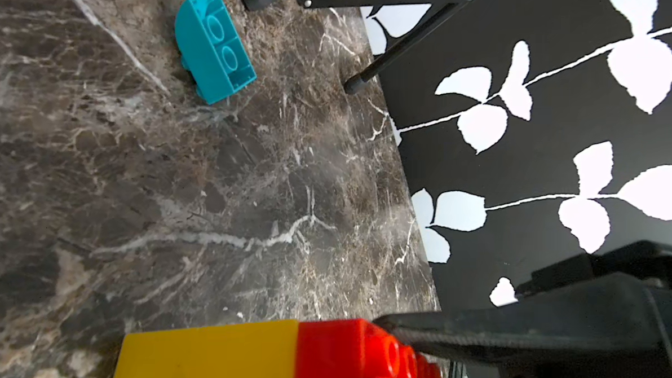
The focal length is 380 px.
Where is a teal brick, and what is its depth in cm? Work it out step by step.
Location: (215, 47)
Edge pixels: (181, 60), (238, 34)
Apparent span = sqrt((238 - 181)**2 + (60 - 34)**2) = 63 px
Actual span ~ 3.7 cm
Distance from the camera = focal length * actual span / apparent span = 380 * 3.7 / 63 = 22.3 cm
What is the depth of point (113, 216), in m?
0.152
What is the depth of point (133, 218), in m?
0.160
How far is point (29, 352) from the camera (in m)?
0.117
